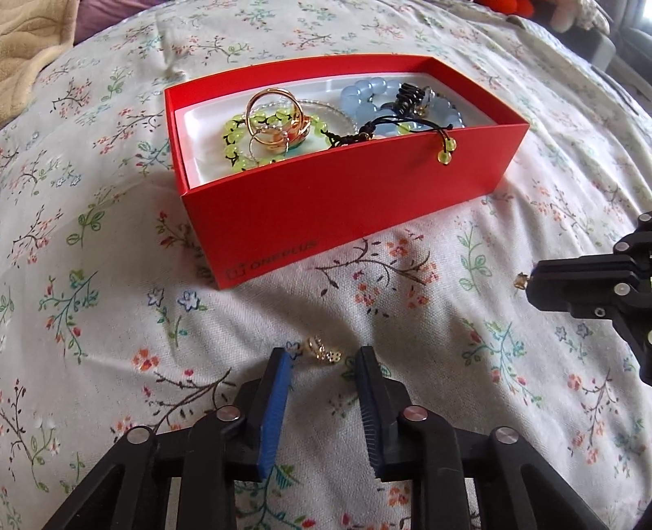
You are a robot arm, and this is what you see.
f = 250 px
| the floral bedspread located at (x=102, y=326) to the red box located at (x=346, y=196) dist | 12.4cm. |
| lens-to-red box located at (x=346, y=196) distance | 11.3cm. |
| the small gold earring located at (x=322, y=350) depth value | 11.8cm. |
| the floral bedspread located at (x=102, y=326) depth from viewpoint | 10.8cm. |
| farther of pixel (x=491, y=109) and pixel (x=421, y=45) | Pixel (x=421, y=45). |
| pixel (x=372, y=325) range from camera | 12.4cm. |
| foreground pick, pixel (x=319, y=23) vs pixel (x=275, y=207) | Pixel (x=275, y=207). |
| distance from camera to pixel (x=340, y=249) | 13.8cm. |
